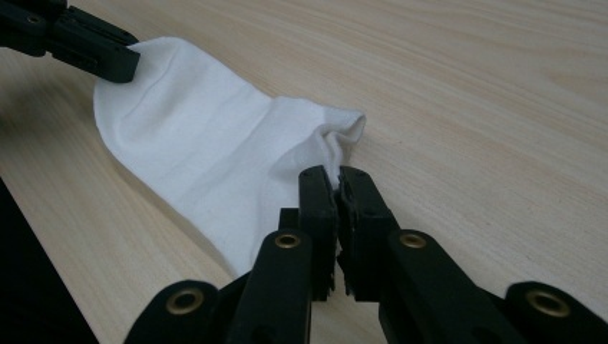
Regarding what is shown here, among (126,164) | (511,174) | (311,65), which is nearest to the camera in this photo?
(511,174)

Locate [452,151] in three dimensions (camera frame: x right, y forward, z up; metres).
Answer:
(0.074, 0.154, 0.010)

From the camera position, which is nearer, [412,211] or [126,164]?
[412,211]

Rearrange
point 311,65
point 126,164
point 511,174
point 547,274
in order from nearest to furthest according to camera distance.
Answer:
point 547,274 → point 511,174 → point 126,164 → point 311,65

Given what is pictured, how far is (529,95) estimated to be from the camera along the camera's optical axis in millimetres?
161

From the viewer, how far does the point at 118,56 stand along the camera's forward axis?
169 millimetres

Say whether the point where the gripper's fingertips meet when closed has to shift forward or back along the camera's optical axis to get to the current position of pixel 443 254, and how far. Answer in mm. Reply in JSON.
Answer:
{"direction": "back", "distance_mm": 47}

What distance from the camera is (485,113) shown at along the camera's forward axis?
16.1 cm

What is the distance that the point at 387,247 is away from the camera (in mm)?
71

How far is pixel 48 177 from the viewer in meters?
0.193

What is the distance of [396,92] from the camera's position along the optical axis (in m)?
0.177

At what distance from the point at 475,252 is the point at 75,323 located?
0.614 ft

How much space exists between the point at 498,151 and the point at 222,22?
20.8 centimetres

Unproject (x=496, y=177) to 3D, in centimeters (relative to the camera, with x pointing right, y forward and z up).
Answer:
(9.0, 14.4, -0.2)

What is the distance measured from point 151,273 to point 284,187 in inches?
3.06

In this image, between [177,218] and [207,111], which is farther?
[207,111]

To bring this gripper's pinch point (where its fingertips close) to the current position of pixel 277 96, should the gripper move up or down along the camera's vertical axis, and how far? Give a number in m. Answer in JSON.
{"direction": "up", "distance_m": 0.049}

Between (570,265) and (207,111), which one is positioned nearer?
(570,265)

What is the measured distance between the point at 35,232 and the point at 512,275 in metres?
0.239

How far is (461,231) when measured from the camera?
13.4cm

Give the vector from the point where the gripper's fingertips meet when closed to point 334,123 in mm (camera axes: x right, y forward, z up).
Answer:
(6, 31, 28)

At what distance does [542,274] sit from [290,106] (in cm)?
13.4

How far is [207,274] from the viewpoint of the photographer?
14.0cm

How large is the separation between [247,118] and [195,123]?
0.031m

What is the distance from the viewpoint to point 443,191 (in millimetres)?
144

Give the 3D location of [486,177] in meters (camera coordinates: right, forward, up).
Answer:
(0.085, 0.144, -0.002)

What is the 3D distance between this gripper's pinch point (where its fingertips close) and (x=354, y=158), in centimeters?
5.4
